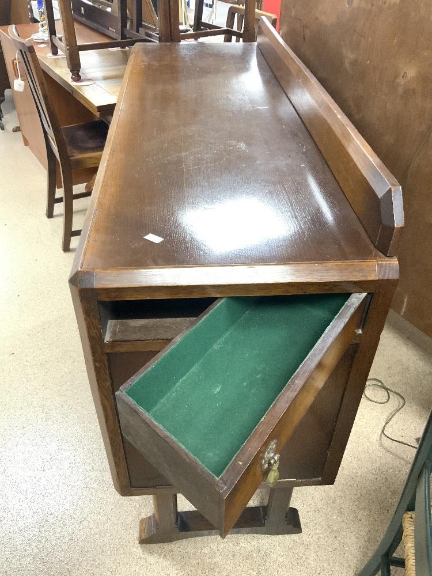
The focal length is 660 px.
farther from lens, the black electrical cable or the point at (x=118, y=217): The black electrical cable.
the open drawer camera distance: 101 centimeters.
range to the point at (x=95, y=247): 103 centimeters.
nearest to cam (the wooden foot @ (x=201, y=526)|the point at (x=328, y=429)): The point at (x=328, y=429).
